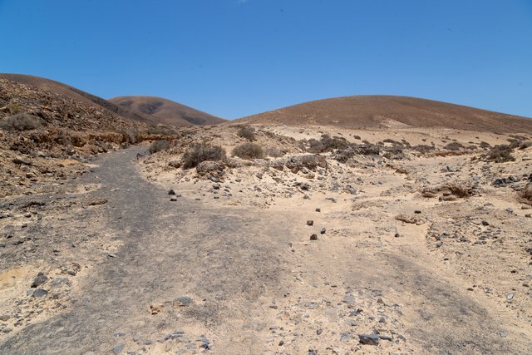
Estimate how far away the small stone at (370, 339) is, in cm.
371.9
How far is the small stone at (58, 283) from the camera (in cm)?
476.6
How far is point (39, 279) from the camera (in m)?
4.72
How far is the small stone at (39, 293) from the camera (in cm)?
448.4
